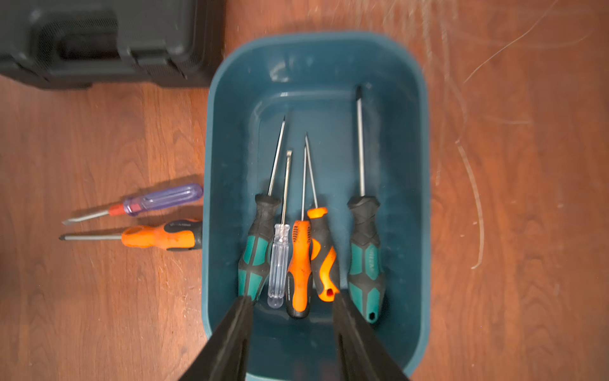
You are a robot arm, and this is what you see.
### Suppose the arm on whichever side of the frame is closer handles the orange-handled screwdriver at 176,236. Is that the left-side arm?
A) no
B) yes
B

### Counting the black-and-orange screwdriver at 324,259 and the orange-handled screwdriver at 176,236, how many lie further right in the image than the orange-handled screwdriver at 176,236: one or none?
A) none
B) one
B

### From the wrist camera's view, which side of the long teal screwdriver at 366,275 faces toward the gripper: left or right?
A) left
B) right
A

